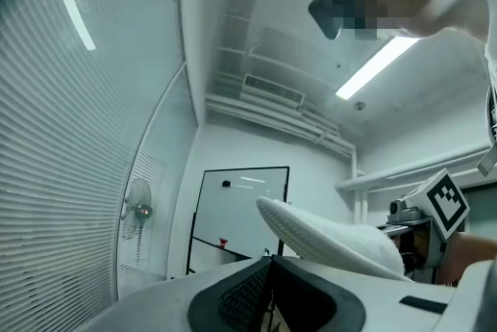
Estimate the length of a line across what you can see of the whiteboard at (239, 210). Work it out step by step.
Actual size ≈ 84.1 cm
Opposite edges: (234, 251), (245, 170)
Apparent size = sqrt((245 - 234)^2 + (251 - 170)^2) = 82 px
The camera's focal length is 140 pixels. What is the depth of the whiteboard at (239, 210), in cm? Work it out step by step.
Depth = focal length * actual size / apparent size = 140 * 84.1 / 82 = 143.6 cm
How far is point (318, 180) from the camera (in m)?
2.660
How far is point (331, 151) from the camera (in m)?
2.907
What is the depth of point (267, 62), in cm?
173.2
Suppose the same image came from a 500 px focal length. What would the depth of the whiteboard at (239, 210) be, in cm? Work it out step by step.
Depth = focal length * actual size / apparent size = 500 * 84.1 / 82 = 512.8 cm
